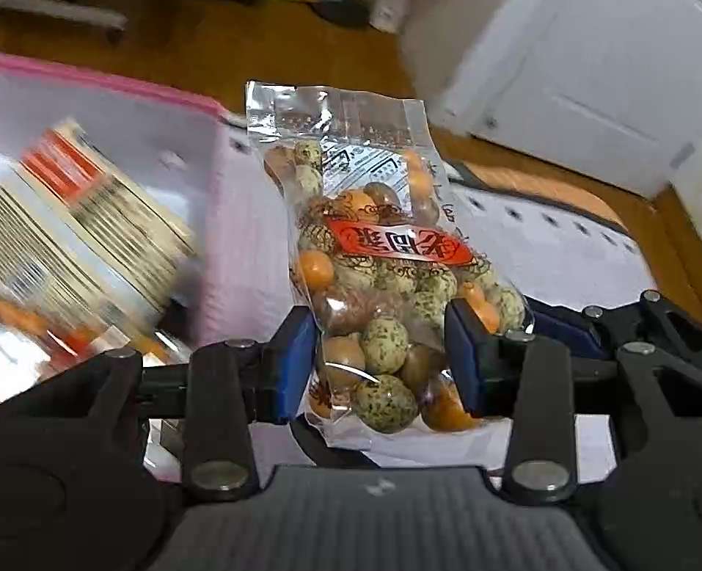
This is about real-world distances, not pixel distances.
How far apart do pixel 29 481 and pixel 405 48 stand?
1807 mm

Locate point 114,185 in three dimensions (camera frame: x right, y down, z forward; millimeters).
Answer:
(-162, -63, 346)

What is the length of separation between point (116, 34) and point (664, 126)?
166.5 cm

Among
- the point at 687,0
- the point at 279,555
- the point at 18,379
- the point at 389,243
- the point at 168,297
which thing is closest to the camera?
the point at 279,555

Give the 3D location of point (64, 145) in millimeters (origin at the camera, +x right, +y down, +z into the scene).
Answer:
(-209, -93, 350)

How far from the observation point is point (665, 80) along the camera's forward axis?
137.7 cm

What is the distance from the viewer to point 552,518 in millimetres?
57

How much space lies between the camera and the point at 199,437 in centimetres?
7.4

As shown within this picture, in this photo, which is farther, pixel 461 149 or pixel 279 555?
pixel 461 149

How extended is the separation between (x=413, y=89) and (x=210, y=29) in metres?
0.634

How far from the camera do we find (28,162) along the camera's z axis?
1.108 ft

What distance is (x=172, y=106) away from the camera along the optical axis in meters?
0.390

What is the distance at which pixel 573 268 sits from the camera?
0.621 meters

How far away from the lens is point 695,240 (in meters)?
1.649

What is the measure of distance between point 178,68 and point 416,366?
126.6cm

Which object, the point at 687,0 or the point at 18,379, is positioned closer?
the point at 18,379

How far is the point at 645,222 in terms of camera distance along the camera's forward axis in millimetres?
1747

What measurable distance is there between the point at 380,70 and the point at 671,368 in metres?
1.640

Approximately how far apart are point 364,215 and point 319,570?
146mm

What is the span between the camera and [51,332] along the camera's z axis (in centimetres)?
29.1

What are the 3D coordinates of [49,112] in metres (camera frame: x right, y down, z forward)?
(-0.245, -0.128, 0.377)

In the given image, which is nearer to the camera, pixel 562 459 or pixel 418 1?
pixel 562 459

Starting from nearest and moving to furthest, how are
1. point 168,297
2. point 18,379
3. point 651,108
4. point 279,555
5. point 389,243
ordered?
point 279,555 < point 389,243 < point 18,379 < point 168,297 < point 651,108
